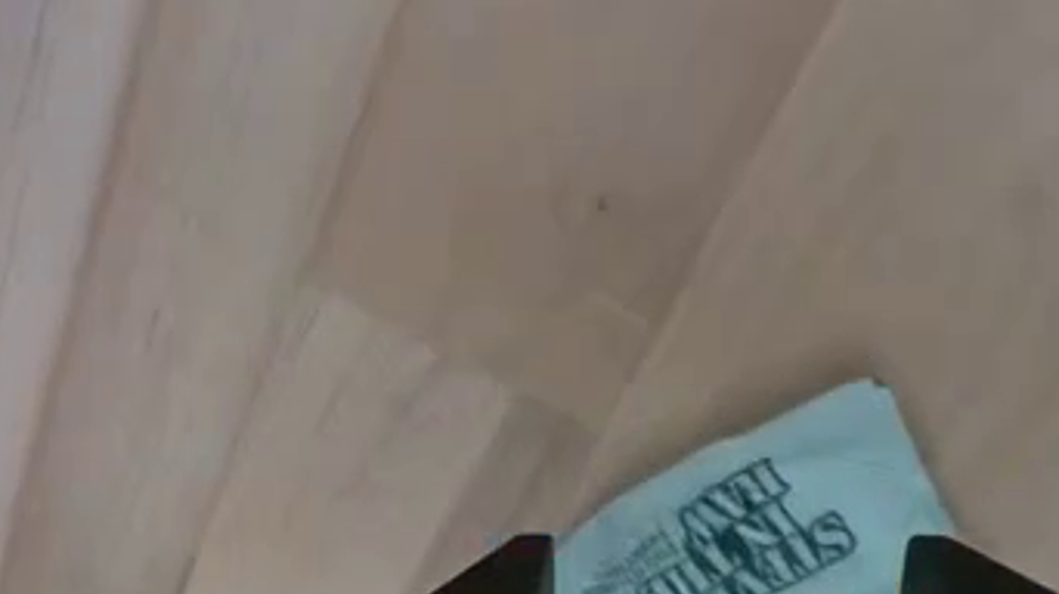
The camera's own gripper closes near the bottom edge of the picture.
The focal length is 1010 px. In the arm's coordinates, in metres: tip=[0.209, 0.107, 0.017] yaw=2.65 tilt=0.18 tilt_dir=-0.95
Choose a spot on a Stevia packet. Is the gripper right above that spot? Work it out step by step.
Stevia packet: pixel (750, 558)
Where the gripper would land: (717, 488)
Gap right in the picture ≈ 0.006 m
Gap up in the picture ≈ -0.011 m
Picture right, in the arm's axes = (cos(yaw), sin(yaw)) = (cos(2.65), sin(2.65)) = (-0.882, 0.472)
Picture up, in the arm's axes = (-sin(yaw), cos(yaw)) = (-0.472, -0.882)
Move = gap right * picture right + gap up * picture up = 0.006 * (-0.882, 0.472) + (-0.011) * (-0.472, -0.882) = (0.000, 0.013) m
Target = tip + move = (0.209, 0.107) + (0.000, 0.013) = (0.209, 0.120) m
Distance to move = sqrt(0.000^2 + 0.013^2) = 0.013 m
Lined up (within 0.02 m)? 0.013 < 0.02, so yes
